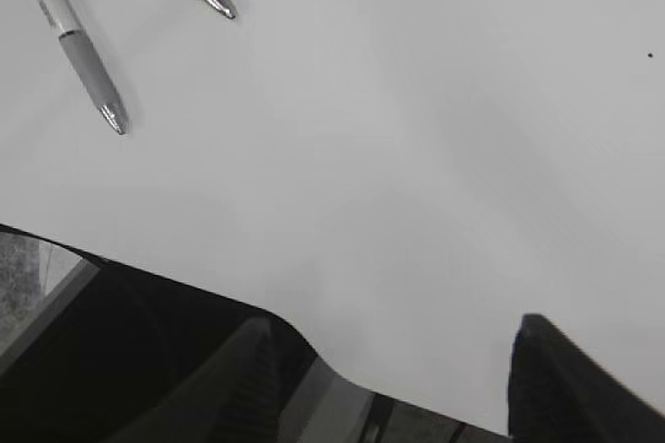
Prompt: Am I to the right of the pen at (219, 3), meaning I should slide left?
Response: yep

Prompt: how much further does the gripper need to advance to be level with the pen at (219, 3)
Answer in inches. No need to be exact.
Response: 8 inches

